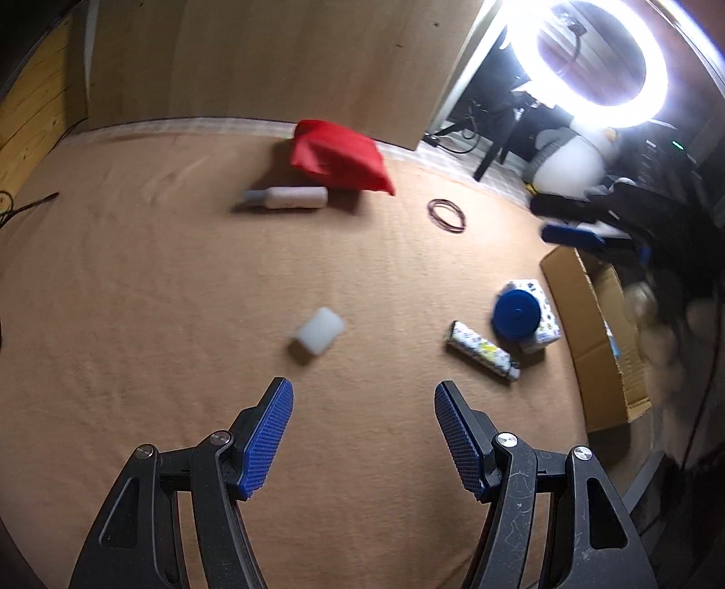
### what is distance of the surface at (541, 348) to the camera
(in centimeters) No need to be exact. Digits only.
25

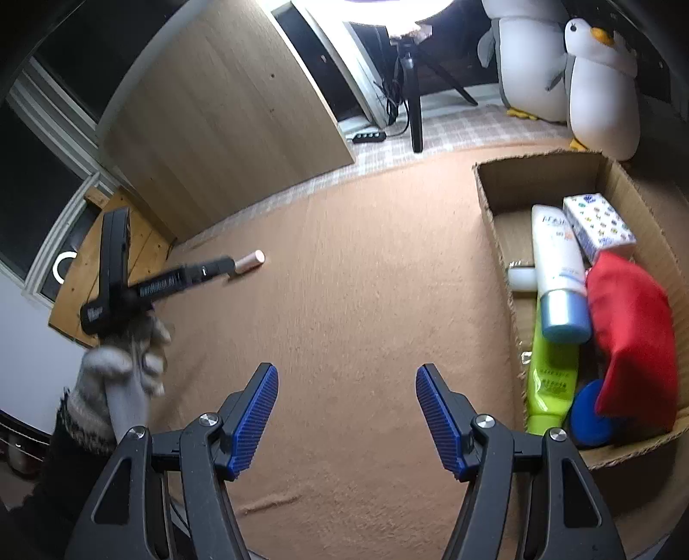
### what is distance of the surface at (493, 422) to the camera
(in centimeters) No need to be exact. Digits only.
7

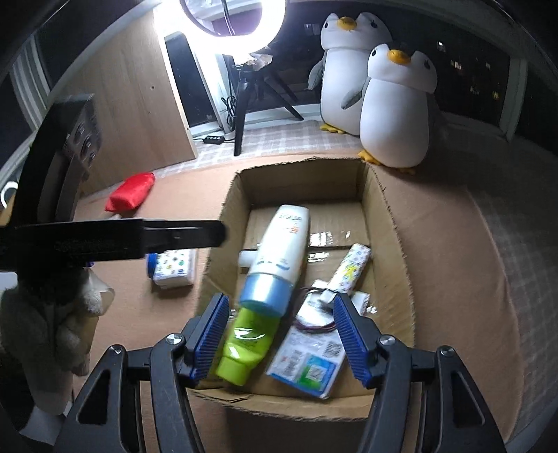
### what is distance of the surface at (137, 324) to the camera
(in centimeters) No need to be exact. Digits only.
24

